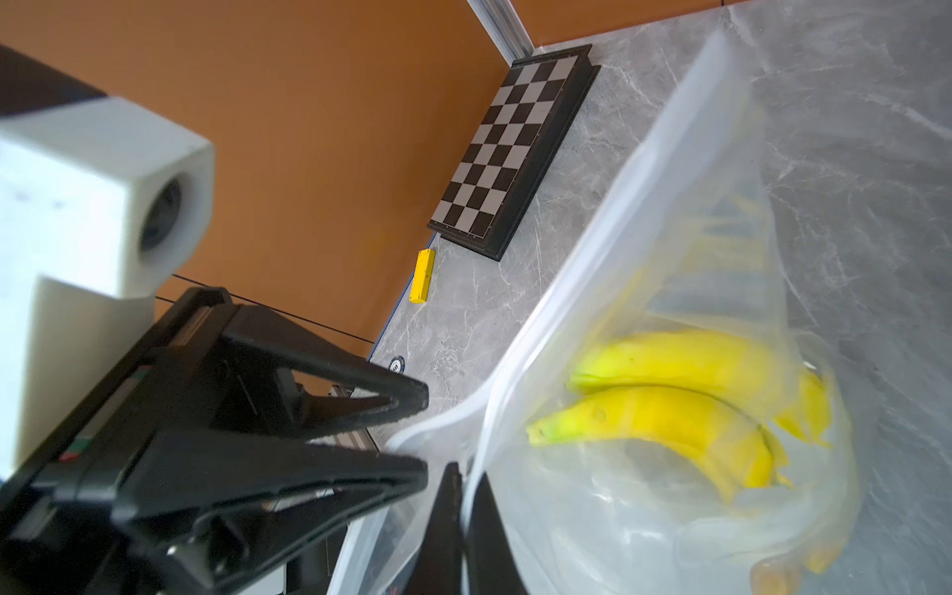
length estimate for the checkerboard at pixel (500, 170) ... 32 cm
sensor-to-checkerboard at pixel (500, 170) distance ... 51 cm
